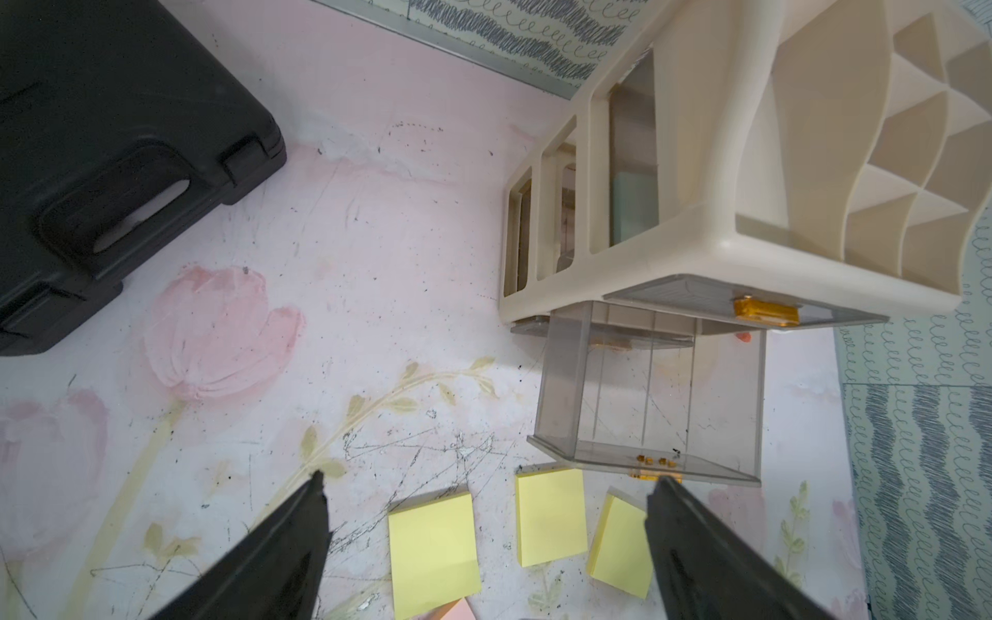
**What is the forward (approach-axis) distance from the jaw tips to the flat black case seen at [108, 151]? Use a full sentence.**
The remaining forward travel before the fingers are even with the flat black case seen at [108, 151] is 188 millimetres.

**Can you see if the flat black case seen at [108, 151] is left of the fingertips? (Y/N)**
Y

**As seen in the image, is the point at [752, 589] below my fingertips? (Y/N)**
Y.

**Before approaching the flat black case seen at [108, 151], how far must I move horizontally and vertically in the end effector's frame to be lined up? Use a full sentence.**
Aligning the claw with the flat black case seen at [108, 151] in the end effector's frame takes 255 millimetres to the left and 67 millimetres up.

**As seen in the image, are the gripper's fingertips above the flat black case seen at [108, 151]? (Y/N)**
N.

